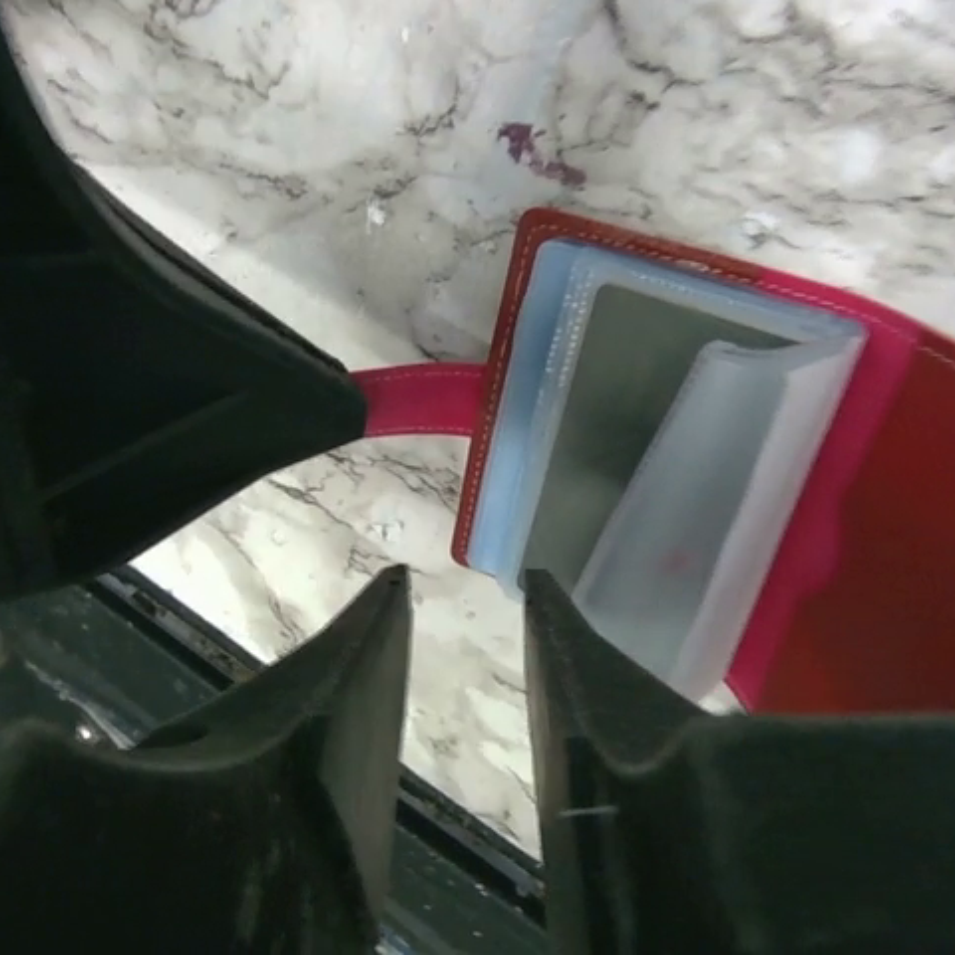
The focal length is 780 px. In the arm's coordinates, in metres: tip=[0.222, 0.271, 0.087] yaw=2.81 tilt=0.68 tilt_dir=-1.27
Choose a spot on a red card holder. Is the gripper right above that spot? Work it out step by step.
Red card holder: at (950, 575)
Spot straight below the gripper: (567, 497)
Offset right in the picture ≈ 0.085 m
Offset up in the picture ≈ -0.005 m
Picture right, in the arm's axes = (cos(yaw), sin(yaw)) = (cos(2.81), sin(2.81)) = (-0.946, 0.326)
Picture up, in the arm's axes = (-sin(yaw), cos(yaw)) = (-0.326, -0.946)
Move = offset right * picture right + offset up * picture up = 0.085 * (-0.946, 0.326) + (-0.005) * (-0.326, -0.946) = (-0.079, 0.032) m
Goal = tip + move = (0.222, 0.271) + (-0.079, 0.032) = (0.143, 0.303) m
Length of the move = sqrt((-0.079)^2 + 0.032^2) = 0.085 m
Lined up (within 0.02 m)? 0.085 >= 0.02, so no
